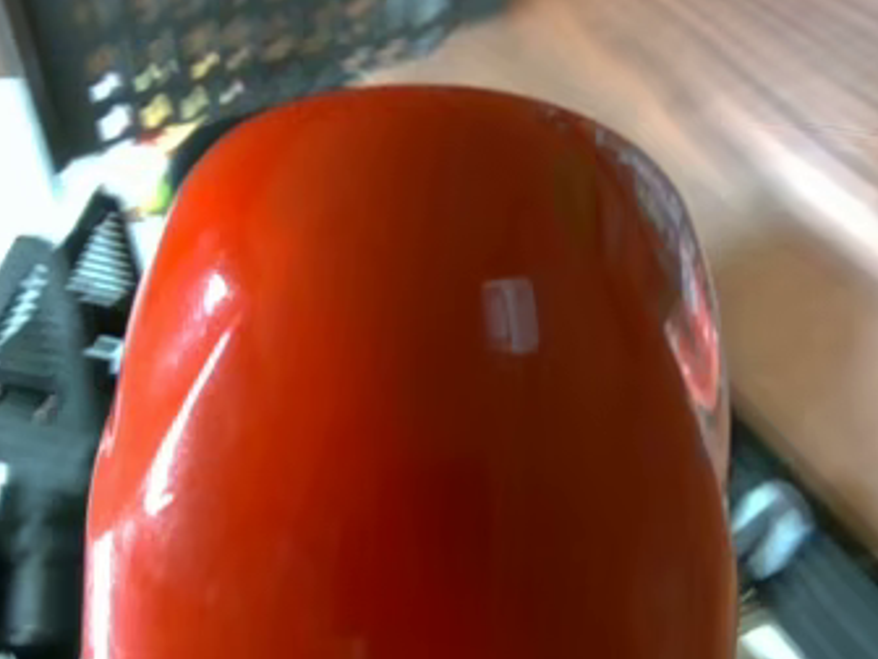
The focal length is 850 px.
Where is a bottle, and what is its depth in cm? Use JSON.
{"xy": [414, 571], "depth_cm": 6.2}
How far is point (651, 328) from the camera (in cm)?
7.1
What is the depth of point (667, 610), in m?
0.066
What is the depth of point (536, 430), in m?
0.064
